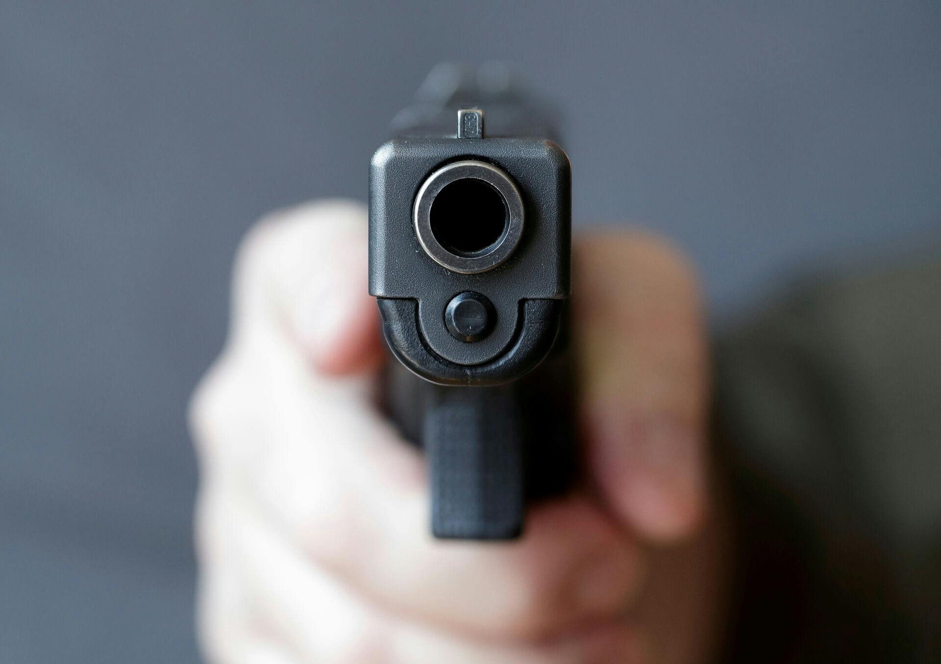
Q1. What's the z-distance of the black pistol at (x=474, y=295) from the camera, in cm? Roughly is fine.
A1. Estimated at 18 centimetres.

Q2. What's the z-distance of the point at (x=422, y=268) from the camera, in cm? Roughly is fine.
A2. Estimated at 18 centimetres.

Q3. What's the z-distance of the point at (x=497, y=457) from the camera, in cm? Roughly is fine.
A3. Estimated at 23 centimetres.

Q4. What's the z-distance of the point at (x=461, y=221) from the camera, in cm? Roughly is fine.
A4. Estimated at 18 centimetres.

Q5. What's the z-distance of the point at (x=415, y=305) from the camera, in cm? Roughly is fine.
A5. Estimated at 18 centimetres.

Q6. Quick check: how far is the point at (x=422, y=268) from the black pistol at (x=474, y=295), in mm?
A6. Just about 9 millimetres.

